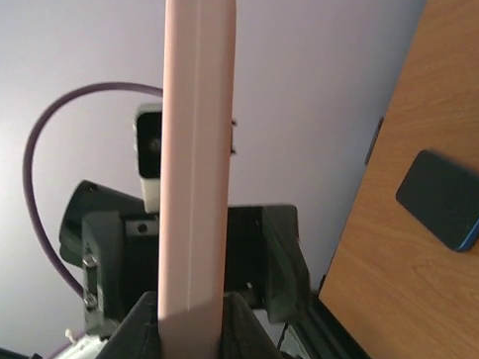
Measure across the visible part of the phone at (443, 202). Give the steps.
Actual size ~ 7.1 cm
Endpoints: (426, 228), (466, 168)
Size in the image = sqrt((466 - 426)**2 + (228 - 168)**2) = 72 px
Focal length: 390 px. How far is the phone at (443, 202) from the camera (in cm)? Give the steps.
Distance = focal length * actual size / size in the image = 390 * 7.1 / 72 = 38.5 cm
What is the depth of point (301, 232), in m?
0.702
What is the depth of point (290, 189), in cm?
69.4
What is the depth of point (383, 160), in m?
0.562
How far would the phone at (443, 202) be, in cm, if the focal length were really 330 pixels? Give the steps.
Distance = focal length * actual size / size in the image = 330 * 7.1 / 72 = 32.5 cm
